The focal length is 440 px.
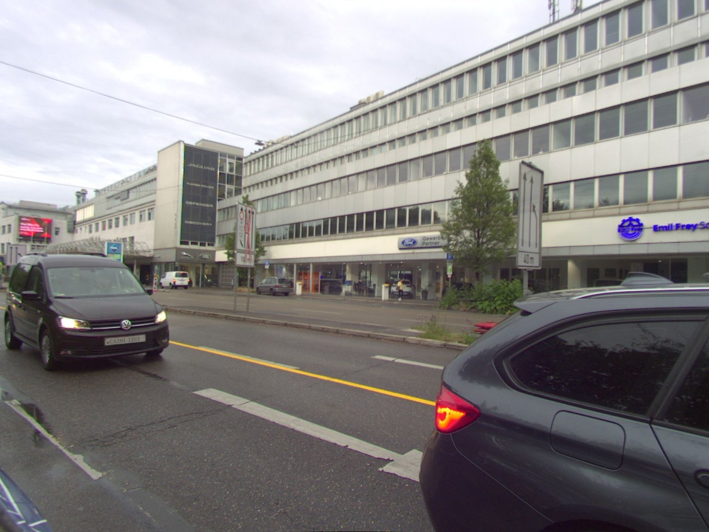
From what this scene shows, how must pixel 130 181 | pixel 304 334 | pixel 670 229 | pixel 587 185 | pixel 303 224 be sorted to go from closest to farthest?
pixel 304 334
pixel 670 229
pixel 587 185
pixel 303 224
pixel 130 181

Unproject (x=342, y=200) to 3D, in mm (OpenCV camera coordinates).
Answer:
(-1076, -5787, 40228)

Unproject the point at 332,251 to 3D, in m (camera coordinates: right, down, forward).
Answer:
(-2.04, -1.30, 40.97)

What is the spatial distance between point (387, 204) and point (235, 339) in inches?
1074

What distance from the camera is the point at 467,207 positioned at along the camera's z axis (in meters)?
24.9

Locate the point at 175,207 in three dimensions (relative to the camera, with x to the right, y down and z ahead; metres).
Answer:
(-23.94, -7.59, 58.84)

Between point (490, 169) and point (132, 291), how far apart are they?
2187cm

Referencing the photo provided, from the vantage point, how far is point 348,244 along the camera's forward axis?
39257 millimetres

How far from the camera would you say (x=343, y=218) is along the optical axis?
43.7m

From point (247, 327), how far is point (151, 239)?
60.4 metres

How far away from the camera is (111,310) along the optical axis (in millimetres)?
6919

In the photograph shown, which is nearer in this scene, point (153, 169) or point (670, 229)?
point (670, 229)

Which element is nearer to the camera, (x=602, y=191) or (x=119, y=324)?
(x=119, y=324)

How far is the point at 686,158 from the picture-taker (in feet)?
67.3

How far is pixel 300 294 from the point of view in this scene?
139ft

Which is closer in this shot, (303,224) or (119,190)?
(303,224)

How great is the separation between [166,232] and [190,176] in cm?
829

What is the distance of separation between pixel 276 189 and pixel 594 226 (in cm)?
3431

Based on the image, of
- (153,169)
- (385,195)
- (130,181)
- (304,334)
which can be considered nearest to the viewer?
(304,334)

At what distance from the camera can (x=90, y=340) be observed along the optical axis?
21.8ft

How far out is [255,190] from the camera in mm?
61608

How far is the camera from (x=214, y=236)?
61628mm

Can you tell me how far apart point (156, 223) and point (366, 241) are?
129 ft
